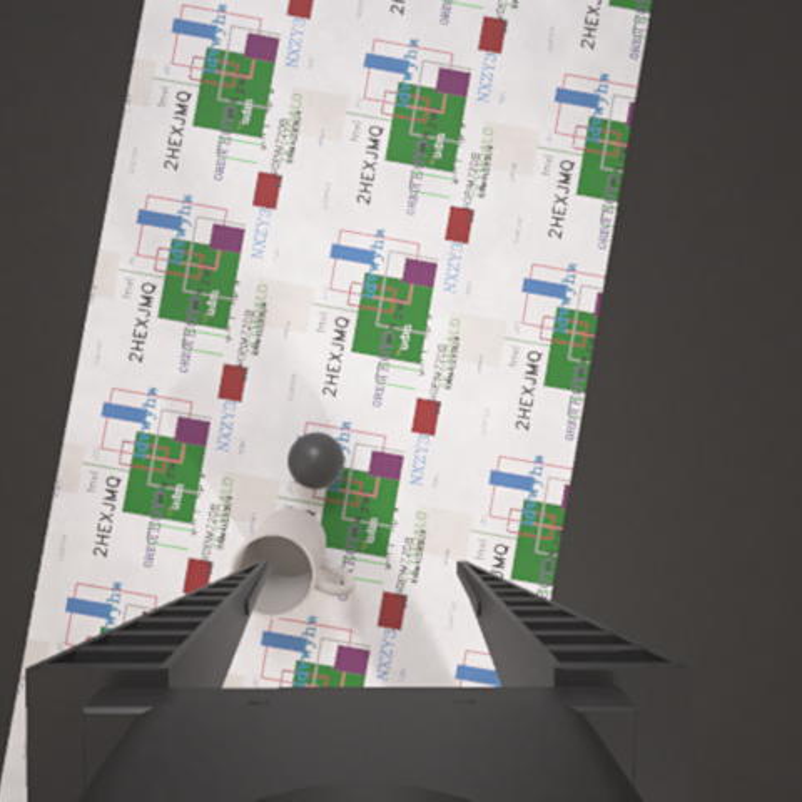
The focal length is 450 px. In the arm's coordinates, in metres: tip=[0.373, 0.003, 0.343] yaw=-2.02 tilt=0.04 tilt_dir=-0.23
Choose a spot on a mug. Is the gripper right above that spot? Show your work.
Mug: pixel (289, 562)
Going straight down, the gripper lands at: (367, 459)
Gap right in the picture ~ -0.080 m
Gap up in the picture ~ -0.108 m
Picture right, in the arm's axes = (cos(yaw), sin(yaw)) = (cos(-2.02), sin(-2.02)) = (-0.434, -0.901)
Picture up, in the arm's axes = (-sin(yaw), cos(yaw)) = (0.901, -0.434)
Move = gap right * picture right + gap up * picture up = -0.080 * (-0.434, -0.901) + (-0.108) * (0.901, -0.434) = (-0.063, 0.119) m
Target = tip + move = (0.373, 0.003) + (-0.063, 0.119) = (0.310, 0.122) m
Length of the move = sqrt((-0.063)**2 + 0.119**2) = 0.135 m
Lined up (within 0.02 m)? 0.135 >= 0.02, so no
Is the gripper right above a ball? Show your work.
Ball: pixel (316, 460)
Going straight down, the gripper lands at: (367, 459)
Gap right in the picture ~ -0.047 m
Gap up in the picture ~ 0.006 m
Picture right, in the arm's axes = (cos(yaw), sin(yaw)) = (cos(-2.02), sin(-2.02)) = (-0.434, -0.901)
Picture up, in the arm's axes = (-sin(yaw), cos(yaw)) = (0.901, -0.434)
Move = gap right * picture right + gap up * picture up = -0.047 * (-0.434, -0.901) + 0.006 * (0.901, -0.434) = (0.026, 0.040) m
Target = tip + move = (0.373, 0.003) + (0.026, 0.040) = (0.399, 0.043) m
Length of the move = sqrt(0.026**2 + 0.040**2) = 0.048 m
Lined up (within 0.02 m)? 0.048 >= 0.02, so no
